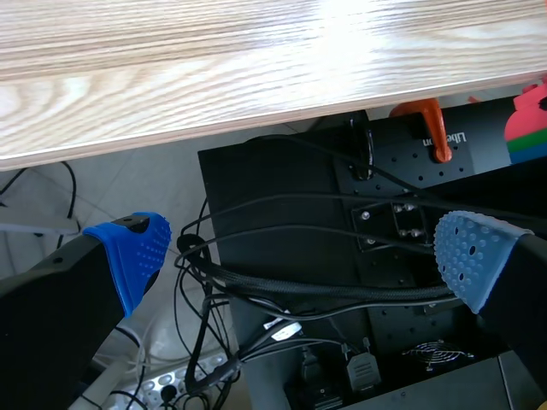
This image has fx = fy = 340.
1. I'm trying to tell which is farther from the camera, the spot at pixel column 214, row 195 or the spot at pixel column 147, row 124.
The spot at pixel column 214, row 195.
2. Depth estimate for the spot at pixel column 148, row 138, please.
6.5 inches.
3. Which is further off, the spot at pixel column 149, row 113 or the spot at pixel column 442, row 129?
The spot at pixel column 442, row 129.
4. Which sits closer to the camera, the spot at pixel column 312, row 110 or the spot at pixel column 481, row 329, in this frame?
The spot at pixel column 312, row 110.
5. Between the spot at pixel column 149, row 113 and the spot at pixel column 214, row 195, how far is it?
8.8 inches.
6. Estimate, in the real 3D scene, the distance from the spot at pixel column 147, row 124 to the spot at pixel column 481, row 329.
16.9 inches.
